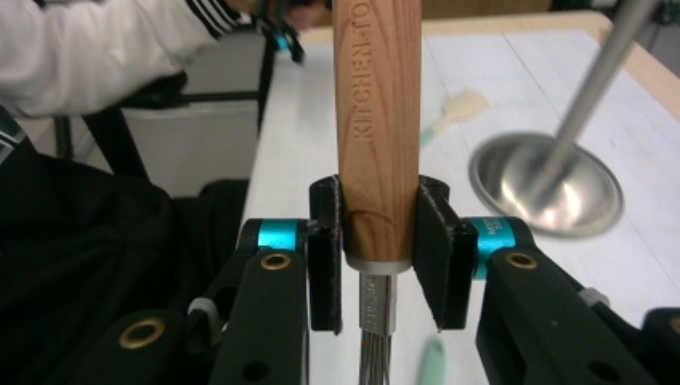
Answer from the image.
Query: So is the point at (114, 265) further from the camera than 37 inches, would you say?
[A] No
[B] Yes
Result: A
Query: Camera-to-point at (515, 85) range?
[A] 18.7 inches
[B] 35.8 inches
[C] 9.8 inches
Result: A
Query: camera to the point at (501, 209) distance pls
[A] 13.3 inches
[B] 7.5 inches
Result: A
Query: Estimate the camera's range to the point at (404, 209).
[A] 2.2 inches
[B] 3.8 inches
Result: B
